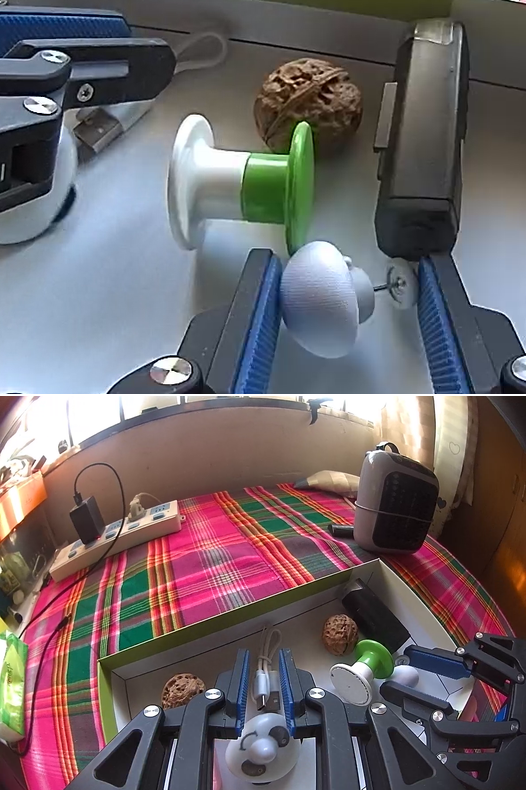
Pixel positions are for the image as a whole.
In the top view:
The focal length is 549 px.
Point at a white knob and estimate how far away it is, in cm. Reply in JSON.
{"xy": [318, 307], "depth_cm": 10.5}
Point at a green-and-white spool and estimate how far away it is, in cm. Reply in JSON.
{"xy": [241, 182], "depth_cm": 12.5}
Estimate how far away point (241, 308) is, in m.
0.096
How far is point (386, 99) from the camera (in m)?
0.148
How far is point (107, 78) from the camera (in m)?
0.131
